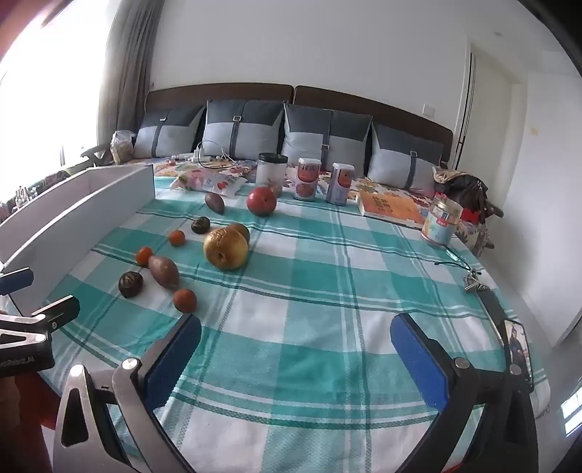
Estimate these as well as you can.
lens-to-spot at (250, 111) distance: 125.3 centimetres
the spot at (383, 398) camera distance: 19.2 centimetres
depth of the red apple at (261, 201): 49.5 centimetres
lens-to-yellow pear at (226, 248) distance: 31.6 centimetres
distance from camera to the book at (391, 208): 63.5 centimetres
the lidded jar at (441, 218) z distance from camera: 48.5 centimetres
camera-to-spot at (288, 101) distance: 133.1 centimetres
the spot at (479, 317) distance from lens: 30.6 centimetres
